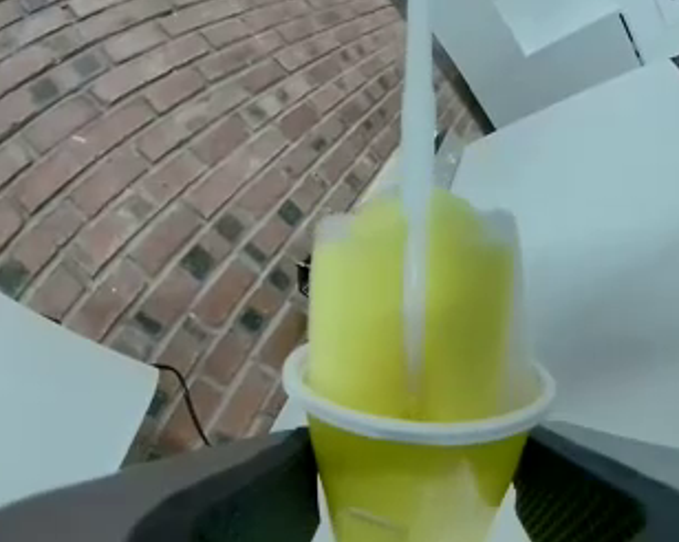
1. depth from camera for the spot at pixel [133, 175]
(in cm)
Maybe 45.4 centimetres.
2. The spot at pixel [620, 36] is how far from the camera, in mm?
Depth: 684 millimetres.
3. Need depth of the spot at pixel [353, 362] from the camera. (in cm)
Roughly 6.5 centimetres.
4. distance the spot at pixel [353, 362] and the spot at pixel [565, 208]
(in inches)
It comes to 15.2 inches.
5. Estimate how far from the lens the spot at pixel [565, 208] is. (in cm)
It's 33.4 centimetres away.
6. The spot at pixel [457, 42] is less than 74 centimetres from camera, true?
nope
